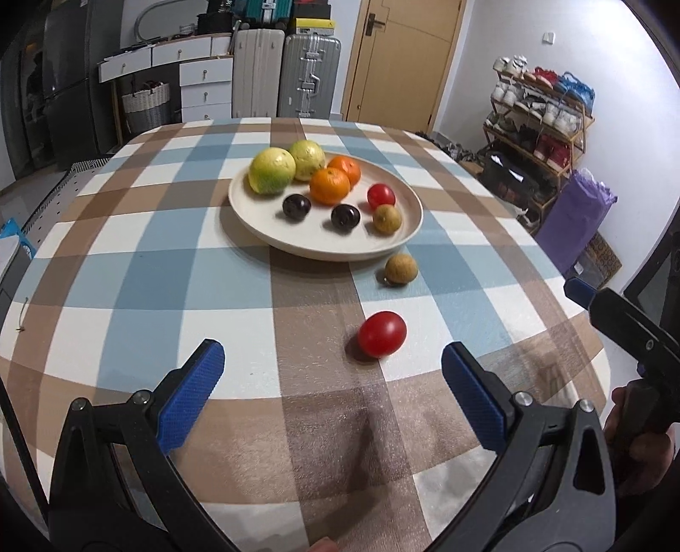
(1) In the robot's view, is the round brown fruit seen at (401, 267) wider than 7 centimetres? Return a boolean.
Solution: False
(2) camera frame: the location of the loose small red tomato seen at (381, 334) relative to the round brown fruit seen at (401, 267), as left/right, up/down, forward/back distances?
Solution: Left 3.1 centimetres, down 4.9 centimetres, back 6.2 centimetres.
